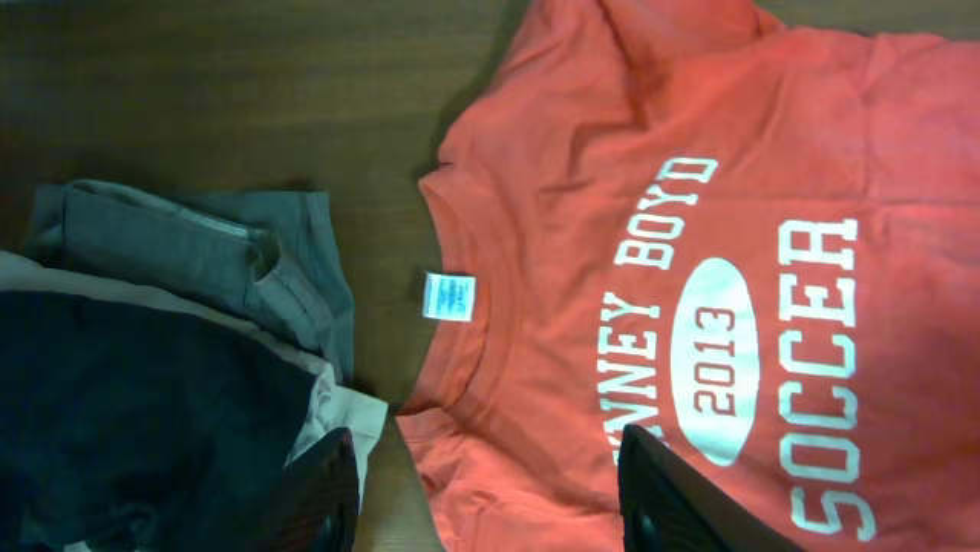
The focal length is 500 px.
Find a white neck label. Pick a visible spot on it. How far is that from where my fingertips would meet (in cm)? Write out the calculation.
Where the fingertips would meet: pixel (487, 453), depth ≈ 9.5 cm
White neck label: pixel (446, 295), depth ≈ 38.0 cm
Forward = object depth − fingertip depth = 38.0 − 9.5 = 28.5 cm
Right of the fingertips ≈ -3.4 cm
Down from the fingertips ≈ -2.0 cm
Straight-line distance = √(forward² + right² + down²) = √(28.5² + (-3.4)² + (-2.0)²) = 28.8 cm
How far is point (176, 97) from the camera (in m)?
0.43
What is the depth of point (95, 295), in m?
0.32
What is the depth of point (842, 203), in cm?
36.4
